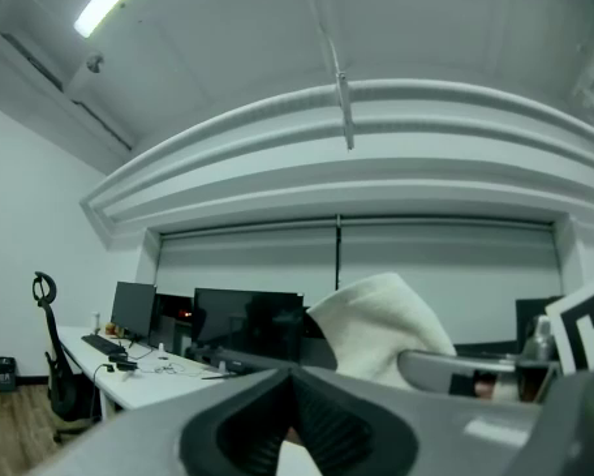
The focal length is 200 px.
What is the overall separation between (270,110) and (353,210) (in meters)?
0.588

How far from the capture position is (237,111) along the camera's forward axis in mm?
711

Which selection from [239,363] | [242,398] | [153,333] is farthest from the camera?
[153,333]

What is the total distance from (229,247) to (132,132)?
1.791m

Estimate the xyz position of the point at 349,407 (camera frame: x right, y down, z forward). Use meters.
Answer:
(0.021, 0.059, 0.054)

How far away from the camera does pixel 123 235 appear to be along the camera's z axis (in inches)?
51.33

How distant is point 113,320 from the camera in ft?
2.795

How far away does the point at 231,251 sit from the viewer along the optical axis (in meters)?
1.165

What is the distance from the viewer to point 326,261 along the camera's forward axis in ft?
3.333

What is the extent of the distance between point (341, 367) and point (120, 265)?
1.767 meters

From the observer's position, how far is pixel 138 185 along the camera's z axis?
3.387ft

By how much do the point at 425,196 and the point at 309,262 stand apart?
0.645 metres

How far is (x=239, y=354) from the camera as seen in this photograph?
0.616 m

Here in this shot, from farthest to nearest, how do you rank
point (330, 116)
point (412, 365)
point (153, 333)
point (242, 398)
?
point (330, 116) > point (153, 333) > point (412, 365) > point (242, 398)

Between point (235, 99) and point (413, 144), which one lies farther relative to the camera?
point (235, 99)

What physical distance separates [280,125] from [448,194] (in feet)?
3.199

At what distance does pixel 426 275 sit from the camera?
2.834 feet

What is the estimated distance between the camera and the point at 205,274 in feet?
3.789

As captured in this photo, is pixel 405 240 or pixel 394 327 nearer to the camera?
pixel 394 327

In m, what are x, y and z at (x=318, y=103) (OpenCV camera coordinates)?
(0.085, -0.497, 0.676)

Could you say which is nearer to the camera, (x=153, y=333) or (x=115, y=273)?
(x=153, y=333)

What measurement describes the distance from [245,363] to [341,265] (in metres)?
0.649

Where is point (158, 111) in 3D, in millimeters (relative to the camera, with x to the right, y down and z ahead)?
(-1225, -1225, 1446)
